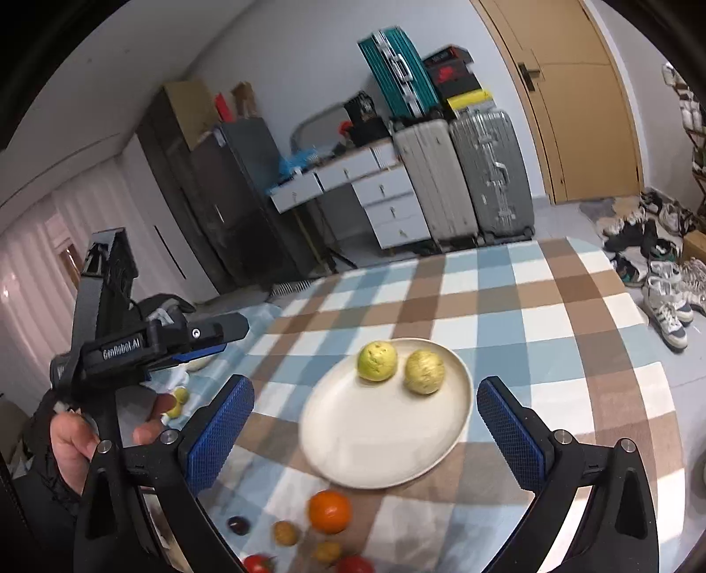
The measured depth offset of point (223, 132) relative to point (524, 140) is twenty-four centimetres.
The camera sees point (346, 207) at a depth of two hundred forty-three centimetres.
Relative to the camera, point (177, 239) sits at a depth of two hundred ninety-six centimetres.
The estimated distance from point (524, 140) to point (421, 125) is ninety-nine centimetres.
